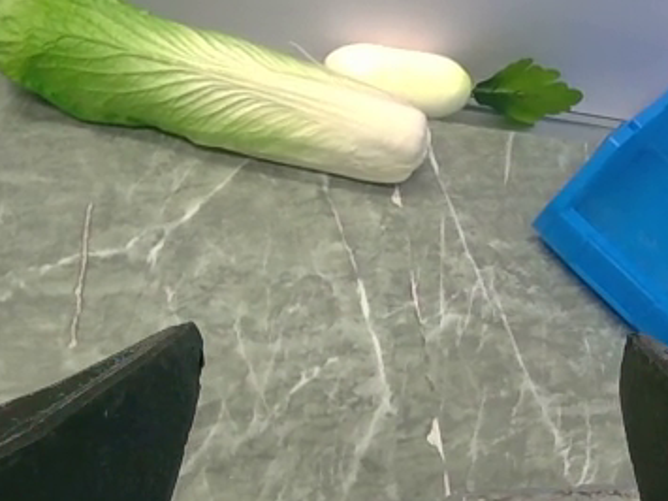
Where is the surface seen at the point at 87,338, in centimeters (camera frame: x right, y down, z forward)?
(-14.6, 5.3, 46.6)

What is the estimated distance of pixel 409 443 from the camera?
0.48 metres

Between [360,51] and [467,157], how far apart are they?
0.416ft

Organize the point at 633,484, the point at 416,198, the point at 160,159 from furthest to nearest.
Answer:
the point at 416,198 → the point at 160,159 → the point at 633,484

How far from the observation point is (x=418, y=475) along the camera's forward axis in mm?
466

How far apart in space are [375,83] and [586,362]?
11.11 inches

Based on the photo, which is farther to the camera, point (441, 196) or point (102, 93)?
point (441, 196)

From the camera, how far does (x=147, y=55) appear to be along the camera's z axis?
1.657 ft

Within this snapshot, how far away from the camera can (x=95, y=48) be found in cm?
50.0

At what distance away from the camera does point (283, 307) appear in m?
0.51

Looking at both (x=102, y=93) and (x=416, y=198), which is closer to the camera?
(x=102, y=93)

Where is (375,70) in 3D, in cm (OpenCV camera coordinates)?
(3.6, -14.9, 61.5)

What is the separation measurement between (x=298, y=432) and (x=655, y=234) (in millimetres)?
382

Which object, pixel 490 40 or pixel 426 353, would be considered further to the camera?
pixel 490 40

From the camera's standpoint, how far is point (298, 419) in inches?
18.43

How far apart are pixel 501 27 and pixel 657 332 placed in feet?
0.93

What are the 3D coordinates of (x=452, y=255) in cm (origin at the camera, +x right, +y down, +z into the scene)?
(9.3, 0.4, 57.0)

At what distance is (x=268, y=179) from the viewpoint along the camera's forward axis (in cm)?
56.6

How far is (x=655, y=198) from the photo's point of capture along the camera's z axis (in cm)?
66.5

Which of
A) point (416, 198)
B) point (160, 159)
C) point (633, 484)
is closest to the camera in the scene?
point (633, 484)

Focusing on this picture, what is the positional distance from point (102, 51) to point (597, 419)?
425mm

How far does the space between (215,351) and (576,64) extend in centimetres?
41.4

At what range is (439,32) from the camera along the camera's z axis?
617 mm
